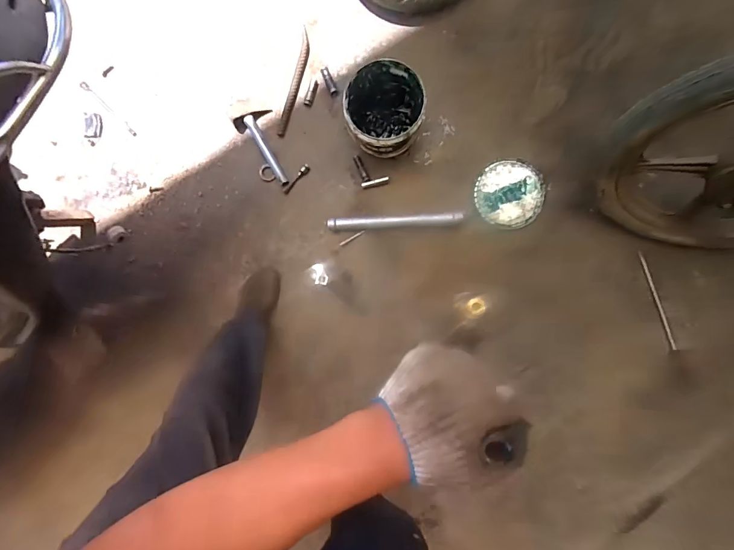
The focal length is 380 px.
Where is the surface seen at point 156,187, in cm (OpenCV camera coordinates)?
(-62.9, -26.1, 114.8)

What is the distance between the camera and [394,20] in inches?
43.74

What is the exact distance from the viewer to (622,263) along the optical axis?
1071 mm

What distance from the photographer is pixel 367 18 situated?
1142 mm

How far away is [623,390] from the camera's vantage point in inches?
39.63

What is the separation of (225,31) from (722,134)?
1.34 metres

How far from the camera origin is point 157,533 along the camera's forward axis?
10.06 inches

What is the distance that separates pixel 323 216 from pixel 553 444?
924 millimetres

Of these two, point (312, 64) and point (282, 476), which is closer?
point (282, 476)

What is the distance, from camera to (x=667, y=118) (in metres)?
0.70

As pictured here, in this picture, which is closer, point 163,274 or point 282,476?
point 282,476

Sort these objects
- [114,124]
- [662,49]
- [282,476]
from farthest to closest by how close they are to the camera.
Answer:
[114,124] > [662,49] > [282,476]

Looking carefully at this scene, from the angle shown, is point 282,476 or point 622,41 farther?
point 622,41

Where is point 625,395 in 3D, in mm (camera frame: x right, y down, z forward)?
(677, 316, 1008)

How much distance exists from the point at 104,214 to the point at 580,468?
1.56 m

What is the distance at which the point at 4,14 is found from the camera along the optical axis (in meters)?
0.45

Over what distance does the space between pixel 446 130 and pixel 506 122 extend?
0.534ft

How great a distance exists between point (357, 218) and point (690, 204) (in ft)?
2.71

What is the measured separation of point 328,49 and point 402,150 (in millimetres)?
393

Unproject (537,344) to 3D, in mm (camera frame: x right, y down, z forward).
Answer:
(488, 200, 1099)

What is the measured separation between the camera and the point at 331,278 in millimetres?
1121

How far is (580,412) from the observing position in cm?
105.9

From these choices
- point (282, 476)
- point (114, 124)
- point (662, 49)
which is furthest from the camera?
point (114, 124)
